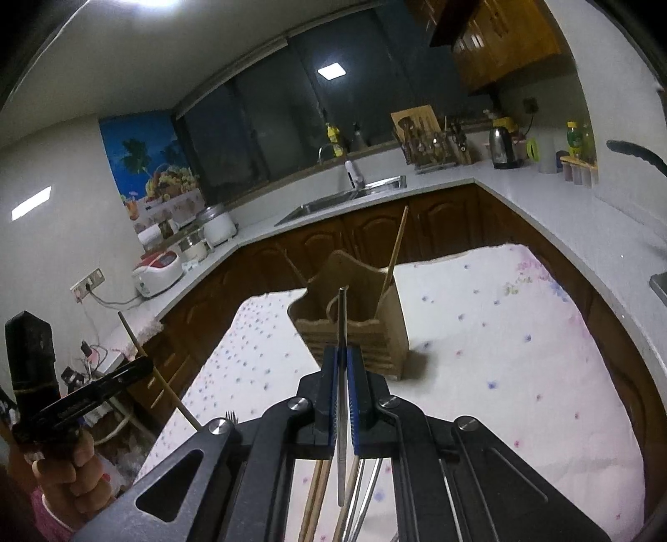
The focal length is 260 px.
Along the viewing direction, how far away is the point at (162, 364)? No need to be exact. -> 94 cm
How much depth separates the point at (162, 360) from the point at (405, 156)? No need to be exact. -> 45 cm
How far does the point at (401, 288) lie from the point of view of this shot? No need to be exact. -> 55 cm
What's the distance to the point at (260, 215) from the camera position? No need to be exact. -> 202 cm
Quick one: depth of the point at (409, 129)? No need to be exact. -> 130 cm
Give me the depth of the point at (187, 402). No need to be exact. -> 47 cm
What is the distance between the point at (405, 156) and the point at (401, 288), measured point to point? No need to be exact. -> 120 cm
